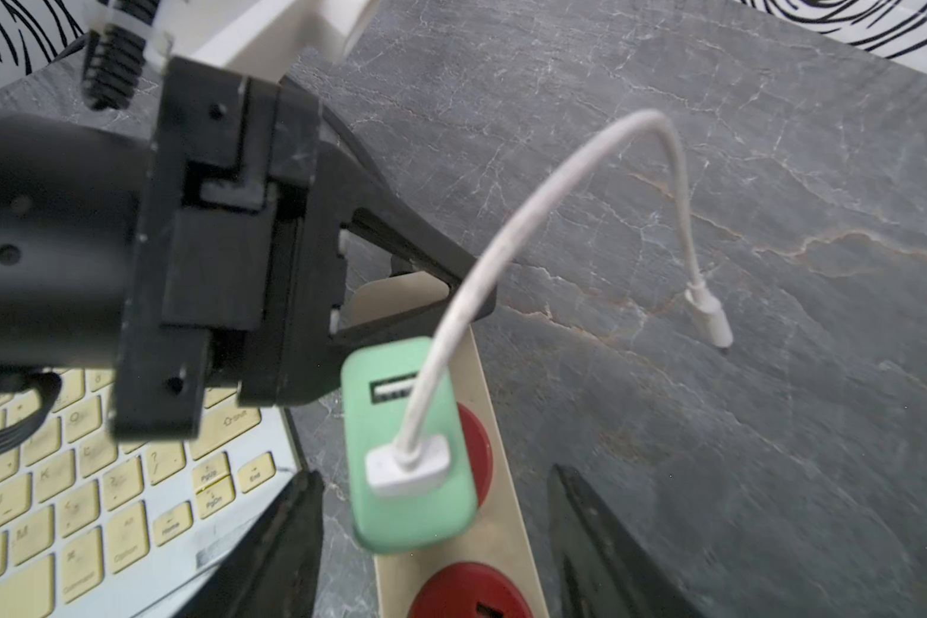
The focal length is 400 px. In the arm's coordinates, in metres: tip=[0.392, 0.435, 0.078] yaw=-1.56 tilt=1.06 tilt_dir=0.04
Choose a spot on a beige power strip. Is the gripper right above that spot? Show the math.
Beige power strip: pixel (491, 545)
Where the gripper would land: (437, 487)
Error right in the picture: about 0.014 m
Error up in the picture: about -0.010 m
Picture right, in the arm's axes = (cos(yaw), sin(yaw)) = (cos(-1.56), sin(-1.56)) = (0.011, -1.000)
Picture up, in the arm's axes = (-sin(yaw), cos(yaw)) = (1.000, 0.011)
Move = error right * picture right + error up * picture up = 0.014 * (0.011, -1.000) + (-0.010) * (1.000, 0.011) = (-0.010, -0.014) m
New position = tip + move = (0.392, 0.435) + (-0.010, -0.014) = (0.382, 0.421) m
Length of the move = sqrt((-0.010)^2 + (-0.014)^2) = 0.017 m
Lined up (within 0.02 m)? 0.017 < 0.02, so yes
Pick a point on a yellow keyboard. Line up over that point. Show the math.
Yellow keyboard: pixel (84, 525)
Where the gripper would land: (437, 487)
Error right in the picture: about -0.140 m
Error up in the picture: about -0.004 m
Picture right, in the arm's axes = (cos(yaw), sin(yaw)) = (cos(-1.56), sin(-1.56)) = (0.011, -1.000)
Picture up, in the arm's axes = (-sin(yaw), cos(yaw)) = (1.000, 0.011)
Move = error right * picture right + error up * picture up = -0.140 * (0.011, -1.000) + (-0.004) * (1.000, 0.011) = (-0.006, 0.140) m
New position = tip + move = (0.392, 0.435) + (-0.006, 0.140) = (0.386, 0.575) m
Length of the move = sqrt((-0.006)^2 + 0.140^2) = 0.140 m
Lined up before the move (within 0.02 m)? 0.140 >= 0.02, so no
